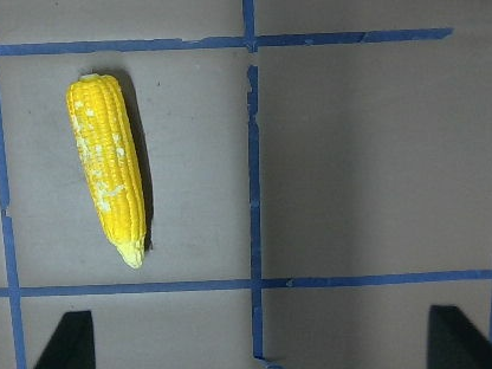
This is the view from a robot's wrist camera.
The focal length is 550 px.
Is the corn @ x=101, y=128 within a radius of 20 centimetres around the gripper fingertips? no
